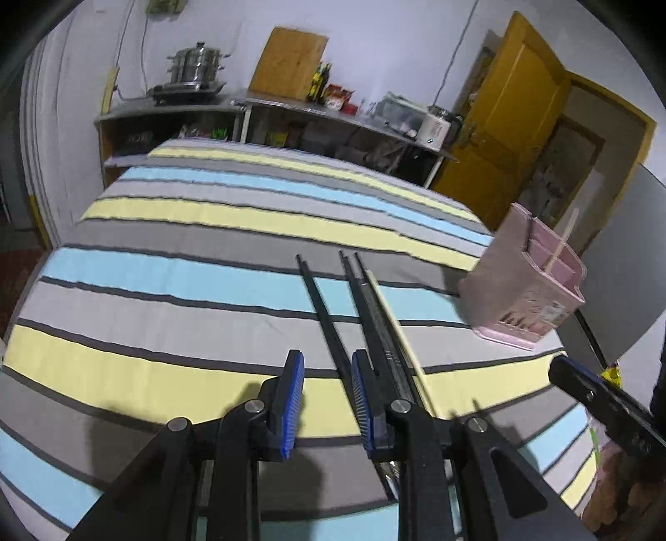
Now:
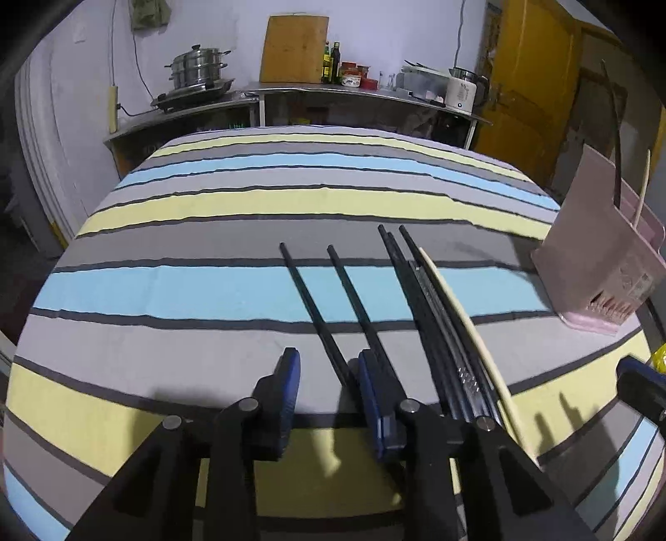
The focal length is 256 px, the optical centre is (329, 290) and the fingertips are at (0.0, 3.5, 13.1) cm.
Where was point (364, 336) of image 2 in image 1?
[319, 323]
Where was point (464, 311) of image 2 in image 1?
[393, 316]
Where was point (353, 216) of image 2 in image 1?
[321, 241]
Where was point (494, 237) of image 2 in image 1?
[427, 267]
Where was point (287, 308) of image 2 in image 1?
[274, 301]
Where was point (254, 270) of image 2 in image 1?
[249, 272]
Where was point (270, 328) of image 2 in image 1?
[263, 312]
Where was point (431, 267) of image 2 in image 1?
[374, 284]
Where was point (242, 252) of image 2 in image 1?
[240, 257]
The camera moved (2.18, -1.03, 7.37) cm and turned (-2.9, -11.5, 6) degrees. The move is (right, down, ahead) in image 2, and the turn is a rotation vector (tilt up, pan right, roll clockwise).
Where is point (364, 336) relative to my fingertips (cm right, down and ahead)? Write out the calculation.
Match in image 1: (319, 323)
Lens distortion: small
Without the rotation = (319, 323) rotated by (2.9, 11.5, -6) degrees = (373, 308)
Disparity in y = 308 - 336 = -28 px
Pixels from centre = 308 - 290 = 18 px
Depth = (focal length * move down - pixels from centre * move ahead) / disparity = (256 * (-1.03) - 18 * 7.37) / (-28) = (-263.68 - 132.66) / (-28) = -396.34 / (-28) = 14.2 cm
Right of the camera = (x - centre x) * depth / focal length = (364 - 329) * 14.2 / 256 = 1.9 cm
Down from the camera = (y - centre y) * depth / focal length = (336 - 290) * 14.2 / 256 = 2.6 cm
From the fingertips = (right, down, depth) - fingertips = (1.9, 2.6, 14.2) - (0.0, 3.5, 13.1) = (1.9, -0.9, 1.1) cm
Between the fingers? maybe
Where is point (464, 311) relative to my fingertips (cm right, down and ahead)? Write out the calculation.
Match in image 1: (393, 316)
Lens distortion: too large to triangulate
Estimated depth ≈ 15.1 cm
Right of the camera ≈ 8.8 cm
Down from the camera ≈ 1.4 cm
From the fingertips = (right, down, depth) - fingertips = (8.8, 1.4, 15.1) - (0.0, 3.5, 13.1) = (8.8, -2.1, 2.0) cm
Between the fingers? no
